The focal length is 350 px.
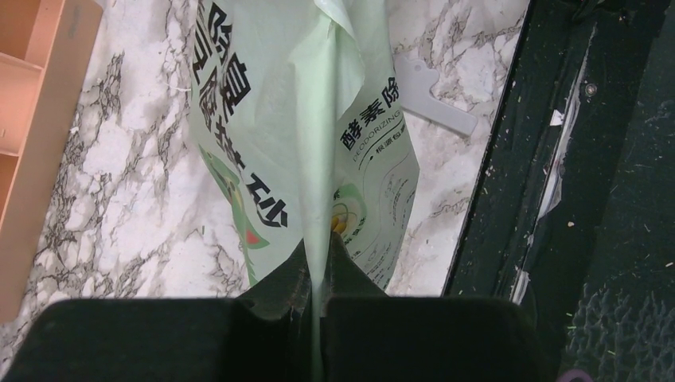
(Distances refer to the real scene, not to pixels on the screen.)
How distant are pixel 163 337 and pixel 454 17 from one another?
1.277 ft

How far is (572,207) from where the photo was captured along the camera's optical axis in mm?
338

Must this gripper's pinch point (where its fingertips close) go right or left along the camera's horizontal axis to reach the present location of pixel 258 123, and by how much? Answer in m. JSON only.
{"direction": "left", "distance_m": 0.024}

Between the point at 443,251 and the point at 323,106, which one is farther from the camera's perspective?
the point at 443,251

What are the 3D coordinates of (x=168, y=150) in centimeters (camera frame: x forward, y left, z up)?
(34.2, 17.2, 4.4)

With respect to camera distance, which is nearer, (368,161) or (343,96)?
(343,96)

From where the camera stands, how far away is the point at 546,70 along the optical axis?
0.343 meters

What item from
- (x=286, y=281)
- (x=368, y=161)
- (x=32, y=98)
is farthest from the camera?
(x=32, y=98)

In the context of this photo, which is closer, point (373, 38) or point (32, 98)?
point (373, 38)

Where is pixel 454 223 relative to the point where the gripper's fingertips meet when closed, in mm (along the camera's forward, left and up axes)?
(191, -120, -9)

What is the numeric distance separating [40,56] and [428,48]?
388 millimetres

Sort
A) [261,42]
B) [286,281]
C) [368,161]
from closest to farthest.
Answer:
[286,281] → [261,42] → [368,161]

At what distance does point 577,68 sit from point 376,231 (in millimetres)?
303

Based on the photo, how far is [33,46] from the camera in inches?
13.43

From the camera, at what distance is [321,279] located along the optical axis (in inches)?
3.65

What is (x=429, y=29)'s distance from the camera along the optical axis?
34.4cm

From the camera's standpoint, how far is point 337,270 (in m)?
0.099

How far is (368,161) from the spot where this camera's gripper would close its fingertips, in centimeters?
4.1

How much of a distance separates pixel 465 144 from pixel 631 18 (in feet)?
0.686

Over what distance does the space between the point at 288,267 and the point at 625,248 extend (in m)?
0.381

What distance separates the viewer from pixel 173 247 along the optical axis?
340 millimetres

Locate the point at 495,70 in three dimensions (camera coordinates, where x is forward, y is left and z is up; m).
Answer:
(0.343, -0.155, 0.125)

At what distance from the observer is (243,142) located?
14.5 cm

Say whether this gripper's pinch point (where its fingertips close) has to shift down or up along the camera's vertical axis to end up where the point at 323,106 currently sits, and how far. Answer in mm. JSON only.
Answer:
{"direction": "up", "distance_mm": 45}

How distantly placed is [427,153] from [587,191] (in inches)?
6.42

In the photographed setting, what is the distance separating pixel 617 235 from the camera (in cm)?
33.7

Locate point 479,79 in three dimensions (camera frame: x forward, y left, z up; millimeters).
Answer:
(343, -139, 116)
